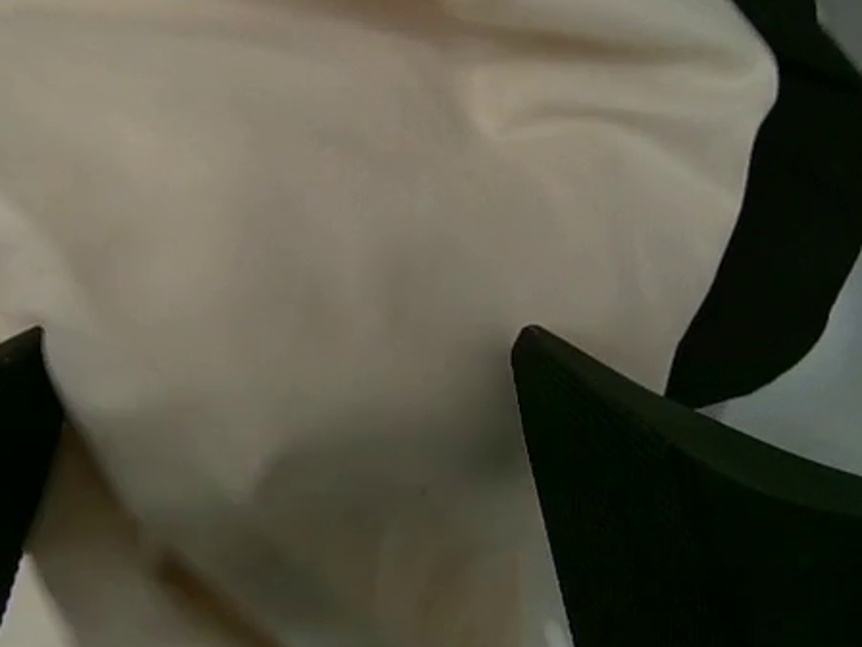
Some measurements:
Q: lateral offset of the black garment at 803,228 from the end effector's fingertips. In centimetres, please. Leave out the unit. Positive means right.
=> +18.0
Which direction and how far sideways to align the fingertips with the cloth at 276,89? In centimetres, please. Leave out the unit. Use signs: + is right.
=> -0.3
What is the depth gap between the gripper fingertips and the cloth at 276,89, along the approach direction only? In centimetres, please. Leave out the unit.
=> 3.6
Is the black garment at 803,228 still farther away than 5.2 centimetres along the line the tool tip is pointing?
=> yep
